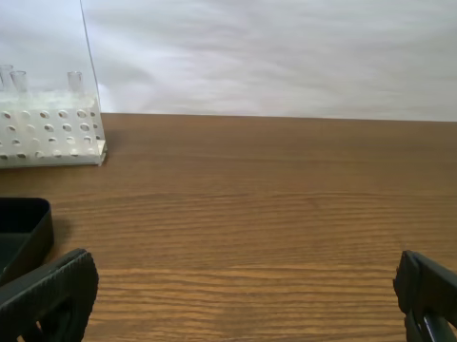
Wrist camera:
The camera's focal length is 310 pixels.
The Euclidean distance from the gripper fingertips to the rack located at (27, 138) is 0.435 m.
